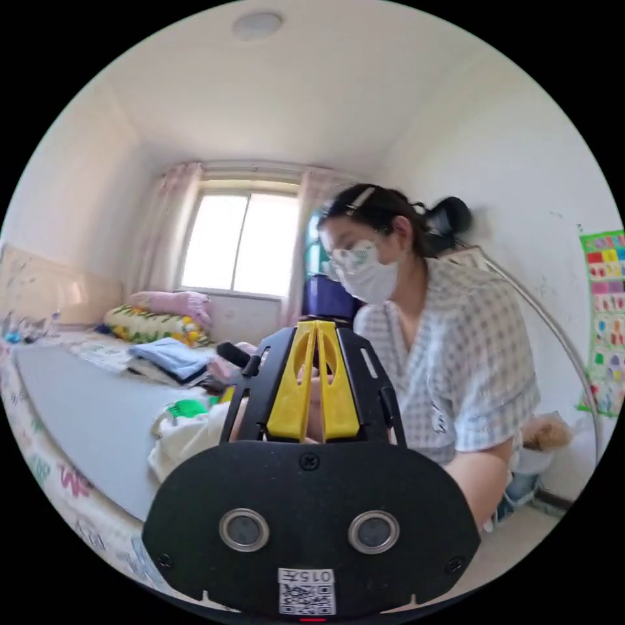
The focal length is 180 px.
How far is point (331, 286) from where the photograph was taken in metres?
1.409

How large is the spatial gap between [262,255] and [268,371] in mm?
2161

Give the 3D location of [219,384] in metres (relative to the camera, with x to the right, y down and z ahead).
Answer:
(-0.347, 0.238, 0.586)

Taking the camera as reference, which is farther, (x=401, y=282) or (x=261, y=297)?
(x=261, y=297)

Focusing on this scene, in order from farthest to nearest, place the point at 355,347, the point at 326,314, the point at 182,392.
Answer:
the point at 326,314
the point at 182,392
the point at 355,347

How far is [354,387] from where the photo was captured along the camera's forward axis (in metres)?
0.077

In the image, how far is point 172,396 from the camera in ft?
1.475

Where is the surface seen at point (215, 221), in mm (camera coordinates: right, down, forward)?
(-1264, -1235, 1942)

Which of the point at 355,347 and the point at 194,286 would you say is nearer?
the point at 355,347

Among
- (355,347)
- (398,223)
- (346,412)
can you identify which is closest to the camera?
(346,412)

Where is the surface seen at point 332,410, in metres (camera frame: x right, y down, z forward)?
(0.007, 0.037, 0.068)

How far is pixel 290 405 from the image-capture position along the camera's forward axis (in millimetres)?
70

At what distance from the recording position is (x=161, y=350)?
64.6 centimetres

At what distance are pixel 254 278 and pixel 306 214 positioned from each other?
0.930m

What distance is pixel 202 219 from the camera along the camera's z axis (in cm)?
191.0

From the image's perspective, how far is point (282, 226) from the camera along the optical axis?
2066mm

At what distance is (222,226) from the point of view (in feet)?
6.416

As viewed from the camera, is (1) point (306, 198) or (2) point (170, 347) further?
(1) point (306, 198)

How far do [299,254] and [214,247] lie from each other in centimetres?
111.1

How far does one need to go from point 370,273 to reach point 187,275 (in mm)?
2320

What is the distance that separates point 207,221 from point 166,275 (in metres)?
0.903

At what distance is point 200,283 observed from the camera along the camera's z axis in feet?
6.251

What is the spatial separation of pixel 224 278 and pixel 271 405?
2205mm
